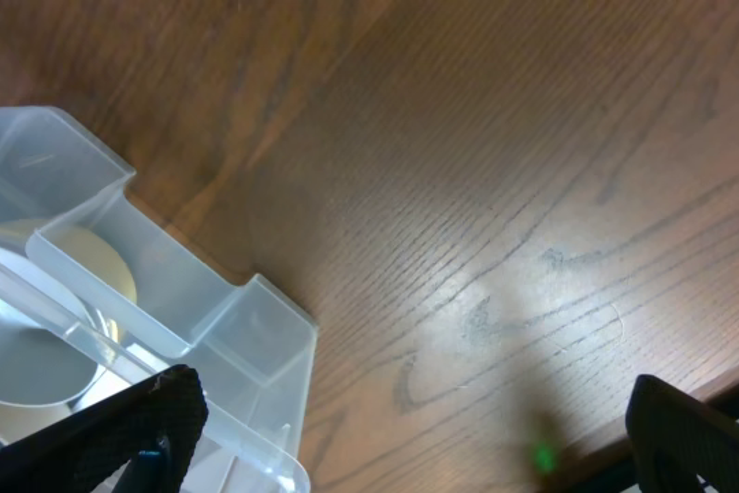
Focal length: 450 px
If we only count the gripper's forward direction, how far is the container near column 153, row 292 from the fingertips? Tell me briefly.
The container near column 153, row 292: 21.0 centimetres.

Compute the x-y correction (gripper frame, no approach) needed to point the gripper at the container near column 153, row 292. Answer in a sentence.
The gripper should go 19.1 centimetres left and 9.7 centimetres down.

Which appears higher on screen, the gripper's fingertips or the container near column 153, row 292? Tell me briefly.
In the photo, the container near column 153, row 292 appears higher than the gripper's fingertips.

